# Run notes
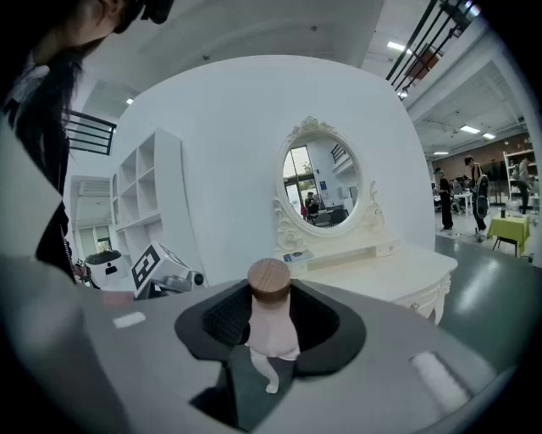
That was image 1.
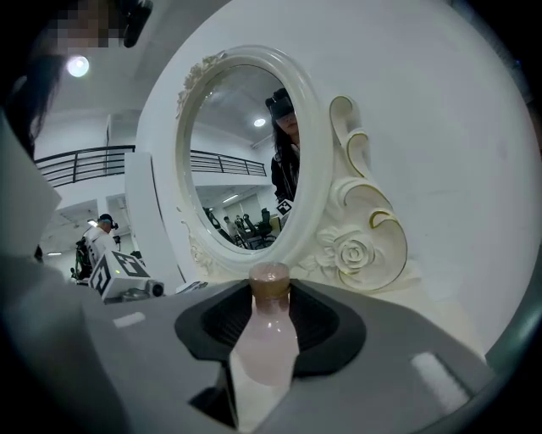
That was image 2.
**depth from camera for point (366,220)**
16.1 cm.

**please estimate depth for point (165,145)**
59.6 cm.

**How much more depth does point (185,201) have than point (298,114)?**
27.0 cm.

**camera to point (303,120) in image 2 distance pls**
16.8 cm.

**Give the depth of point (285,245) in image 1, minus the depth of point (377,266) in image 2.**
58.9 cm.

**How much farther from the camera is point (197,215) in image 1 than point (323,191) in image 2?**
74.4 cm.

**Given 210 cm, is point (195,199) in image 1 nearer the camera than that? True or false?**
True.

